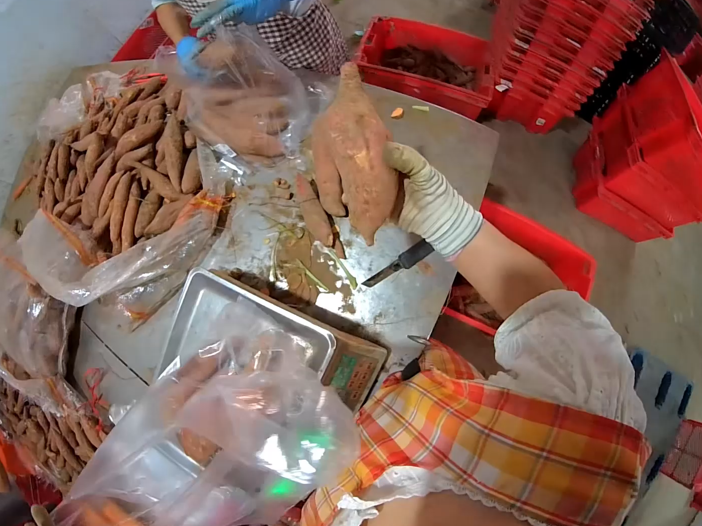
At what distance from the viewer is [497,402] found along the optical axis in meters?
0.18

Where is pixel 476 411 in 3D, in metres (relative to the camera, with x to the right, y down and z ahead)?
(0.097, 0.111, 0.201)

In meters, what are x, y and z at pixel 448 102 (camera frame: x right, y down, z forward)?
(0.453, -0.716, 1.209)

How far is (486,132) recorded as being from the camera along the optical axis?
1.797 feet

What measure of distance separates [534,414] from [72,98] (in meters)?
1.18

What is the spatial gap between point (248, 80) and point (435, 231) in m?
0.37

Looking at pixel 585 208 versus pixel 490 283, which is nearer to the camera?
pixel 490 283

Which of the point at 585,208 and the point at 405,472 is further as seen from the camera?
the point at 585,208

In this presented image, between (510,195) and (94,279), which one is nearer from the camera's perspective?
(94,279)

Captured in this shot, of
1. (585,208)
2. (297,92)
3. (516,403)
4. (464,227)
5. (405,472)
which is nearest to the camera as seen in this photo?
(516,403)

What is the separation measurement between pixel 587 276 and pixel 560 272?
141 millimetres

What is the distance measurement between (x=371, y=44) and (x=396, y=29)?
0.20m

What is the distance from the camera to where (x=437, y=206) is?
29.6 centimetres

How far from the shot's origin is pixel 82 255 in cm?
46.5

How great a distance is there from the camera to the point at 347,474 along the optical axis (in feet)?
0.79

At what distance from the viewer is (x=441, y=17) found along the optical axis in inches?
55.64

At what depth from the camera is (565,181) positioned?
1138 millimetres

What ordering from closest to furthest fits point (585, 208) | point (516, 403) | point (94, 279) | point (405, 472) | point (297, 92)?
1. point (516, 403)
2. point (405, 472)
3. point (94, 279)
4. point (297, 92)
5. point (585, 208)

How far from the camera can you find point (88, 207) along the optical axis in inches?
20.72

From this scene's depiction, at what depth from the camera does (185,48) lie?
41.5 centimetres

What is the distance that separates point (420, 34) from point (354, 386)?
1563mm

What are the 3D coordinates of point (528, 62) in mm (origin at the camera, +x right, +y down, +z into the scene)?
(727, -789, 879)

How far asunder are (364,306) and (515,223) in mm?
679
